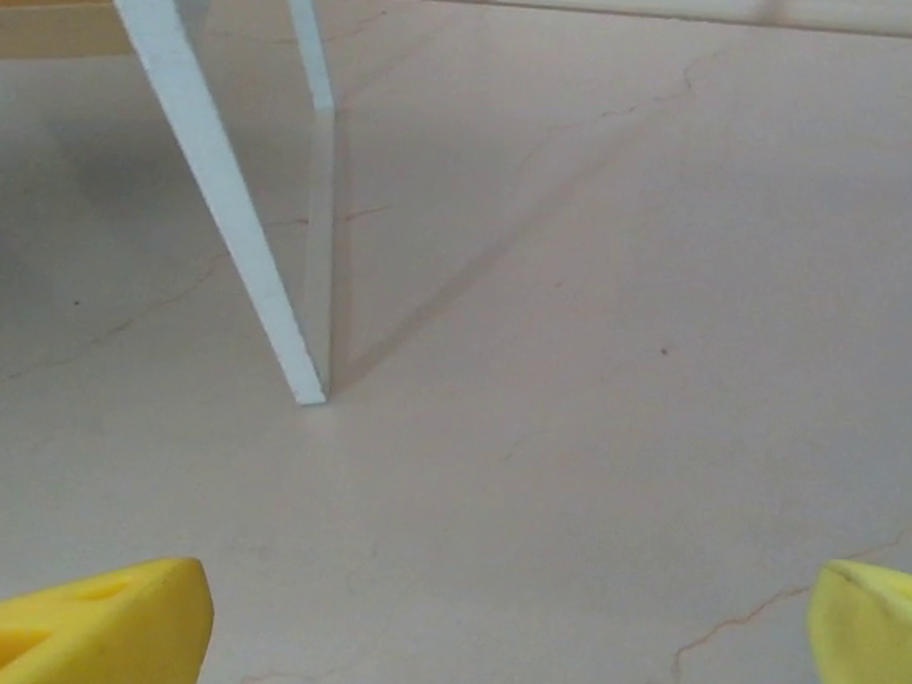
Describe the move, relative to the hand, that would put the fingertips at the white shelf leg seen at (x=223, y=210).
left 77 mm, up 29 mm and forward 106 mm
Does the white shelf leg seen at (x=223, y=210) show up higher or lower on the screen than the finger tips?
higher
